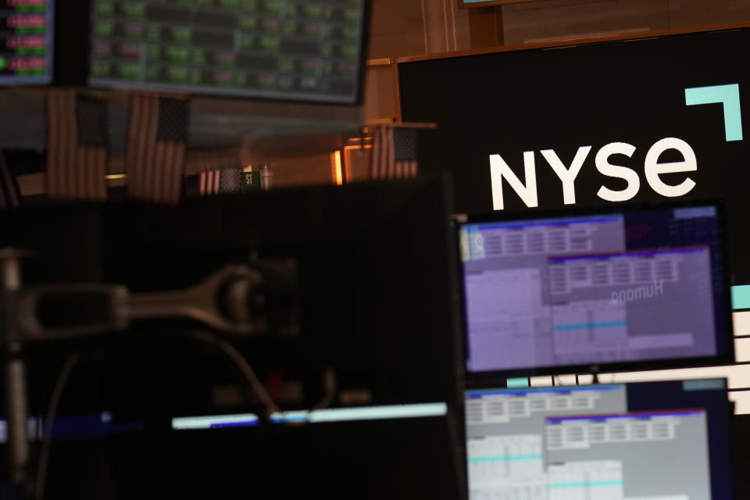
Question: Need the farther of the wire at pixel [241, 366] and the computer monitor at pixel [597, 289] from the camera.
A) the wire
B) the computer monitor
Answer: B

